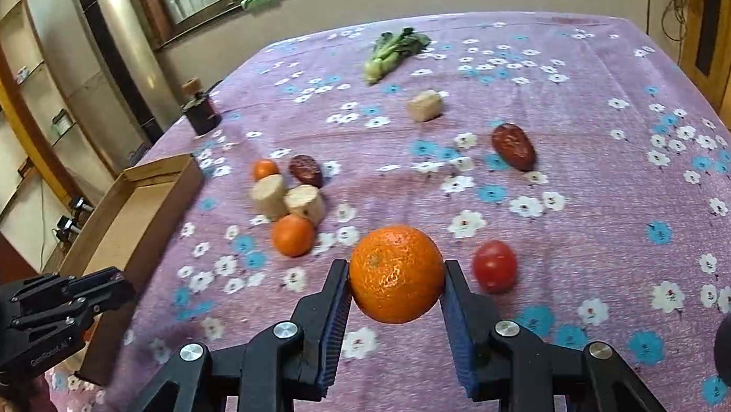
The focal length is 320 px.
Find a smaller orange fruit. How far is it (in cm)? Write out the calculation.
Location: (293, 232)
Edges: (286, 255), (299, 215)
Apparent span = sqrt((299 - 286)^2 + (255 - 215)^2) = 42 px
Physical span: about 3.3 cm
Distance from the camera = focal length * physical span / apparent span = 320 * 3.3 / 42 = 25.1 cm
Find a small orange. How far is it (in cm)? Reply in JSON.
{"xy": [395, 265], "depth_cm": 10.3}
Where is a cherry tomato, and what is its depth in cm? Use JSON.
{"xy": [493, 263], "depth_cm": 18.0}
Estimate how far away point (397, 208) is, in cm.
25.9
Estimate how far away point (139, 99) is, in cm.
146.9
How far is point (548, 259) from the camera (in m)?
0.195
